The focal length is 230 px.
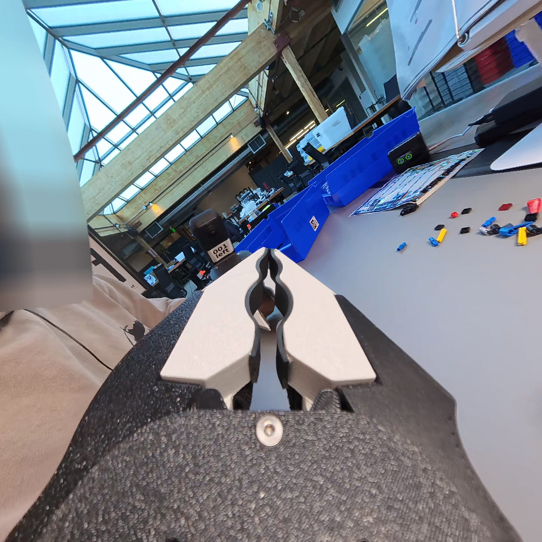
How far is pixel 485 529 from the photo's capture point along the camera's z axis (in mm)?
38

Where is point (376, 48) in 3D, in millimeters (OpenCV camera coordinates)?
(2094, -4409, 4515)

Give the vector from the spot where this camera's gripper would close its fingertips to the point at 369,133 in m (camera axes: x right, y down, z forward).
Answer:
(1.696, -2.351, 3.756)

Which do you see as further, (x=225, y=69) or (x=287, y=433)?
(x=225, y=69)

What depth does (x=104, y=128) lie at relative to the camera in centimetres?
468.3

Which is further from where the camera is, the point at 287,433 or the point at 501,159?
the point at 501,159

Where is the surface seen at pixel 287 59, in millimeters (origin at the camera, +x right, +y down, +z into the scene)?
(356, -4481, 4816)

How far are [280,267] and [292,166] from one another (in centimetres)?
498.8

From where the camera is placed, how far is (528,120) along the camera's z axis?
35.2 centimetres

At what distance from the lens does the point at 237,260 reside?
1.157ft

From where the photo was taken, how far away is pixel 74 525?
38 millimetres

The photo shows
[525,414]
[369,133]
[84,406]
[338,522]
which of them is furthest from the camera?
[369,133]

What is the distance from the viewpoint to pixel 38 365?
23.6 cm

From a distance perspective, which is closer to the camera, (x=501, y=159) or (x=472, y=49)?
(x=472, y=49)

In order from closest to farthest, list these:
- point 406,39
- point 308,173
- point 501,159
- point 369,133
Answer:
point 501,159 → point 406,39 → point 369,133 → point 308,173

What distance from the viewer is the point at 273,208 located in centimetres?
279.7

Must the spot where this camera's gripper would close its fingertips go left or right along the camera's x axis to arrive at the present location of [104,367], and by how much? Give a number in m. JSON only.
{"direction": "left", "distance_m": 0.218}

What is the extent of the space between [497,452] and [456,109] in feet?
16.975

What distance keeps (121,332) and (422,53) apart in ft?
2.002

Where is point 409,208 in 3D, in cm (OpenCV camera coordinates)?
(22.6, -10.1, 37.0)

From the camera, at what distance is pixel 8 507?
0.166 meters

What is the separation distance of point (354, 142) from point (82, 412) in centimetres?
406.6

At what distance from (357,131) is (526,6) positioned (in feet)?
10.715

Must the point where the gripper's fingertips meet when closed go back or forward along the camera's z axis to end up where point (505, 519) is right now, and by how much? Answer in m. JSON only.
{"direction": "back", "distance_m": 0.111}

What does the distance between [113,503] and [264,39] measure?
6.693 meters

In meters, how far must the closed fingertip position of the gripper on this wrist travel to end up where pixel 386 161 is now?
0.633

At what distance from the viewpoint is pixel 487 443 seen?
0.119m
